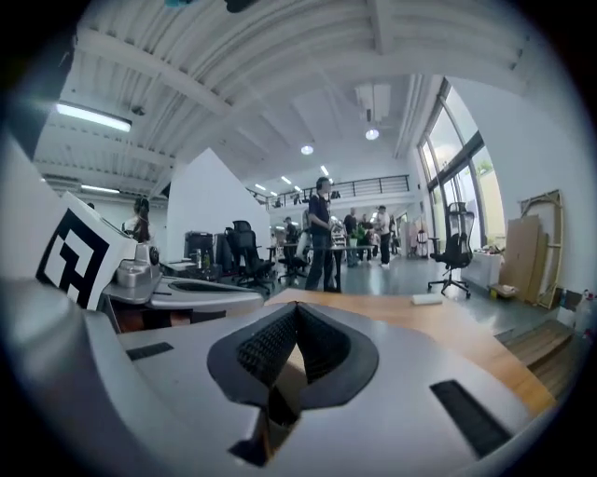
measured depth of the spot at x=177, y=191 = 7.3 ft
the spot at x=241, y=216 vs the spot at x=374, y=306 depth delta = 11.9 ft
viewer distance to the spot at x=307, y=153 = 18.4 ft
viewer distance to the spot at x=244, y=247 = 6.3 ft
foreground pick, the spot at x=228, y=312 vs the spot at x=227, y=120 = the spot at x=228, y=312
